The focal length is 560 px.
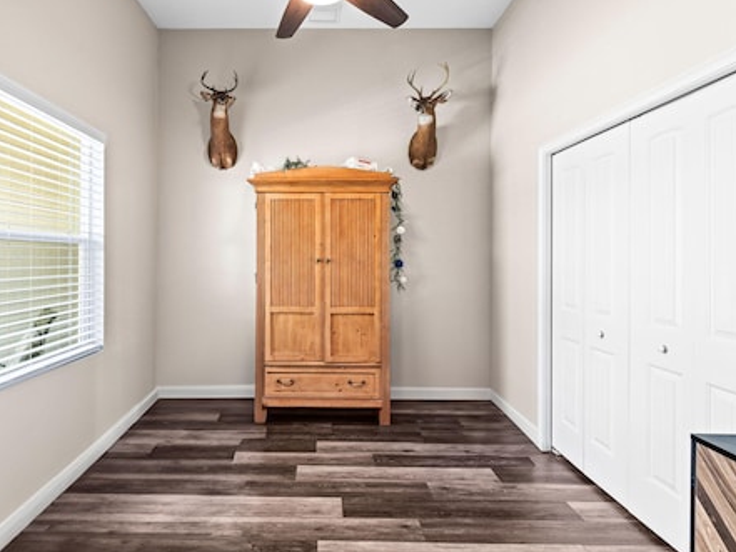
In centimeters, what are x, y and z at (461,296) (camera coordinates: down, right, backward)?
(16, 76, -469)

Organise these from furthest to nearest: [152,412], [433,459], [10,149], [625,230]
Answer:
[152,412]
[433,459]
[625,230]
[10,149]

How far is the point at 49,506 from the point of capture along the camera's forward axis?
8.48 ft

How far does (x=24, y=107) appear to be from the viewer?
2.36 meters

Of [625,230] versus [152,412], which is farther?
[152,412]

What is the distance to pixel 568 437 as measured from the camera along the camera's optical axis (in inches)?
134

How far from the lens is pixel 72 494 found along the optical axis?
2726mm

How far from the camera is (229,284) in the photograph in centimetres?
454

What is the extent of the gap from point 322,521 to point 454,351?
7.86 feet

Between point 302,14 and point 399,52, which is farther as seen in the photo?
point 399,52

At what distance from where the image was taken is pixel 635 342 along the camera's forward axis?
271 cm

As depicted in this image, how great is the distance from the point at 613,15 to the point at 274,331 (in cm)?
275

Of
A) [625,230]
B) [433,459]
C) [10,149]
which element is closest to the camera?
[10,149]

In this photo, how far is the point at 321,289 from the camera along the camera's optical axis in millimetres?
3938

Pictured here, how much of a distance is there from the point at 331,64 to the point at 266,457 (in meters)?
3.10

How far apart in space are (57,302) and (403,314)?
2.70 meters

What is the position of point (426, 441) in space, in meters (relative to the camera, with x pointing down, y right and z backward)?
(1.08, 0.37, -3.71)

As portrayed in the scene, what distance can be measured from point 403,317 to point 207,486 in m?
2.25

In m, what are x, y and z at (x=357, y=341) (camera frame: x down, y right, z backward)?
(0.46, -0.08, -3.99)

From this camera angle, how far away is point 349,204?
392 centimetres

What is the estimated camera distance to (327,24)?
432 cm

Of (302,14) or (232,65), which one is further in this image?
(232,65)

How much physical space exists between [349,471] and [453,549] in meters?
0.90
